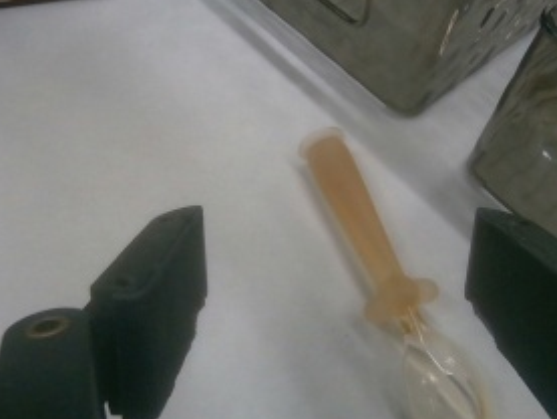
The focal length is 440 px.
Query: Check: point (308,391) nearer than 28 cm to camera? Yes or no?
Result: Yes.
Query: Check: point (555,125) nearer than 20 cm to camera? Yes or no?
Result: Yes.
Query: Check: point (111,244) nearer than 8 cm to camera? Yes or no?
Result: No.
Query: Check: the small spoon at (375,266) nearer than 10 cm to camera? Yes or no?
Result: No.
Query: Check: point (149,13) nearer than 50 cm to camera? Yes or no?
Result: Yes.
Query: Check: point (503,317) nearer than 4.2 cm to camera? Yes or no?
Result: No.
